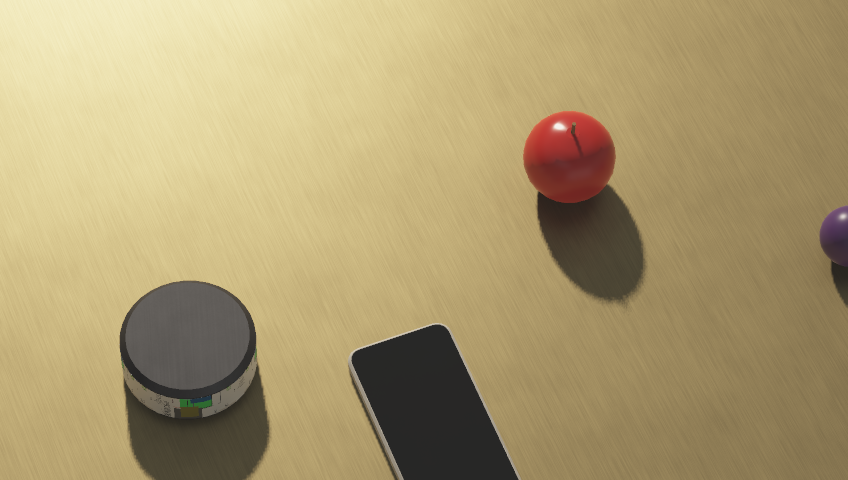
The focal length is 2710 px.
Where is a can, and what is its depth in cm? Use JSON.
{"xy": [188, 349], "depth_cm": 167.9}
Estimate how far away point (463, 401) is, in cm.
169.7
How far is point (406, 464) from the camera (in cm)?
167.2
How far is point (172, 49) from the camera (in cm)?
184.4
